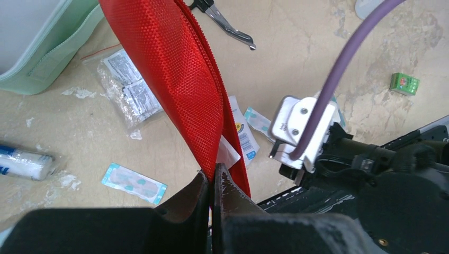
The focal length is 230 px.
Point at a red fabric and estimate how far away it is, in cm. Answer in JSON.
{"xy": [174, 80], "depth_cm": 9.4}
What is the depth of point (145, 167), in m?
0.342
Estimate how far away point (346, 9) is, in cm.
43.9
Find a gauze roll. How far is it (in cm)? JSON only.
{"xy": [24, 161], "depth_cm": 27.6}
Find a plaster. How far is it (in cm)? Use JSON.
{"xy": [135, 182], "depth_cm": 33.8}
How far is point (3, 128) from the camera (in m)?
0.290
